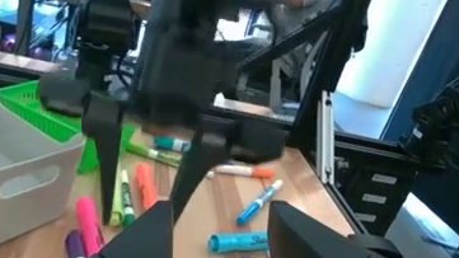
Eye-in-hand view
Tell me whether the blue marker at [249, 215] is left or right of the pink marker at [85, 205] in the image.
(A) right
(B) left
-> (A)
In the wrist camera image, does the green marker at [125, 184] need to be moved right or left to be at the blue marker at [249, 215]?
(A) left
(B) right
-> (B)
